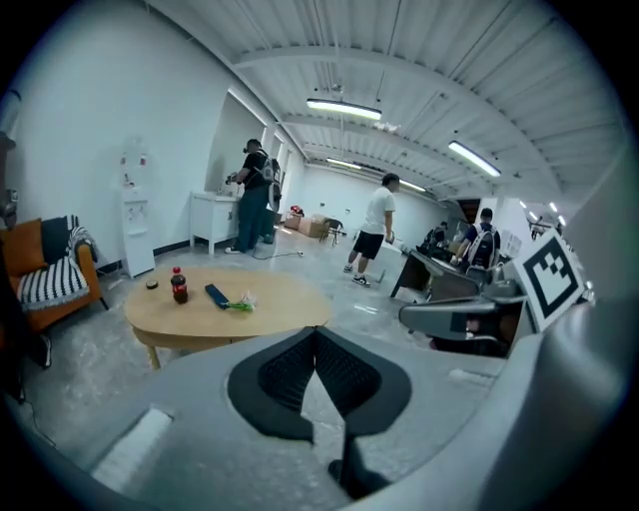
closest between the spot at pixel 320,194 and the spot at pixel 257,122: spot at pixel 257,122
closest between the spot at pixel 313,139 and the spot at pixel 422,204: spot at pixel 313,139
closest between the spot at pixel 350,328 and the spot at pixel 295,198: spot at pixel 350,328
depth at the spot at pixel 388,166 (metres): 4.20
